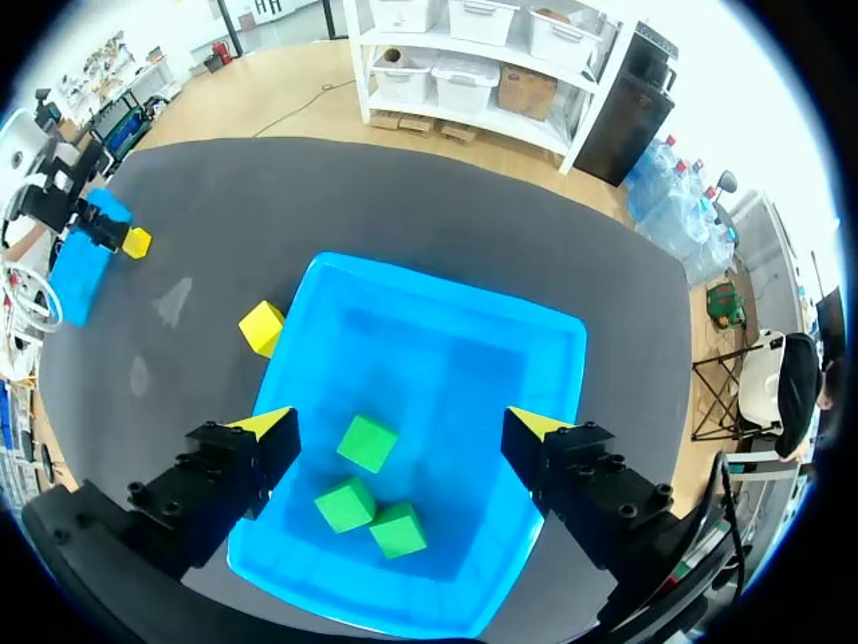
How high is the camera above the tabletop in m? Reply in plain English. It's 0.215 meters up.
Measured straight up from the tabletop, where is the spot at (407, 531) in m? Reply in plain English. It's 0.039 meters up.
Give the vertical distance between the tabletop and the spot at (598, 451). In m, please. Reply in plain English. It's 0.142 meters up.
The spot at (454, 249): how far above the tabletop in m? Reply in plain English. It's 0.000 meters up.
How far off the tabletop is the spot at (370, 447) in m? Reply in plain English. Its height is 0.039 meters.
